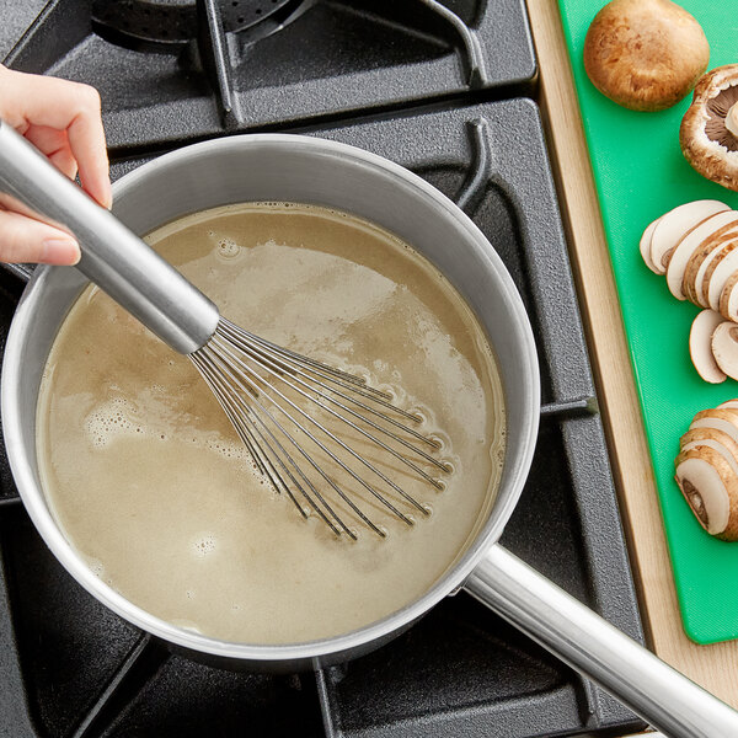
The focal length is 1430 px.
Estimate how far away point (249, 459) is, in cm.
57.1
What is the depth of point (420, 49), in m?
0.648
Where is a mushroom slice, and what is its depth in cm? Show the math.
Position in the image: (704, 263)
Opposite edges: (686, 298), (726, 225)
Apparent span = sqrt((726 - 686)^2 + (298 - 225)^2) = 83 px
Actual span: about 3.6 cm
Depth = focal length * actual span / apparent span = 1430 * 3.6 / 83 = 62.0 cm
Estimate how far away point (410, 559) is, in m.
0.564
